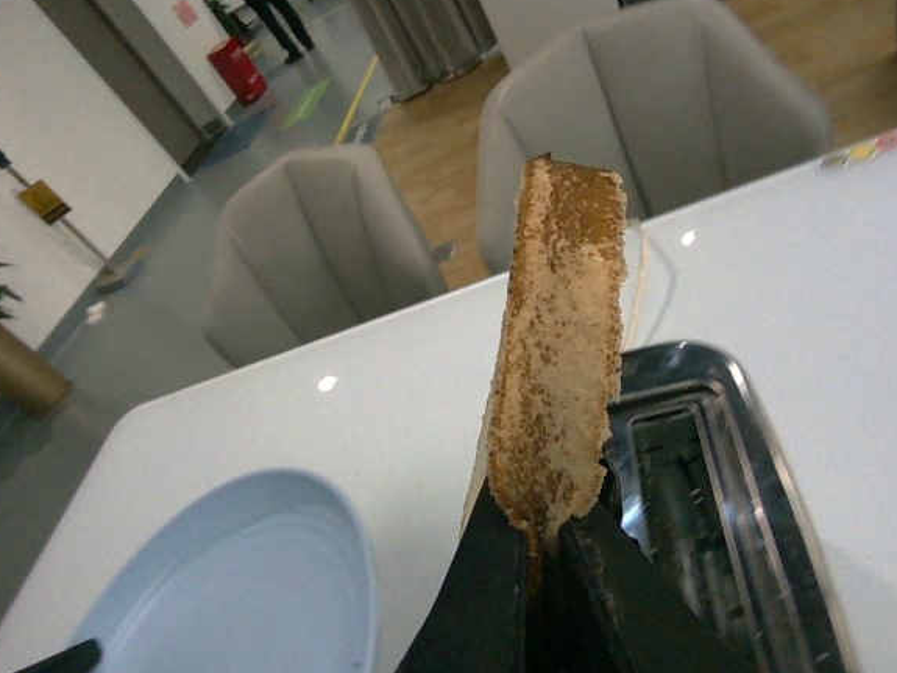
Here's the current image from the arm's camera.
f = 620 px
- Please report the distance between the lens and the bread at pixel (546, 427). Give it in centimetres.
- 8 centimetres
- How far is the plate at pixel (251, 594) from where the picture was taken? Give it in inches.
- 12 inches
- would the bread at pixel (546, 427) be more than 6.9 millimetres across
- yes
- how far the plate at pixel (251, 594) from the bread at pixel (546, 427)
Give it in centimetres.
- 27 centimetres
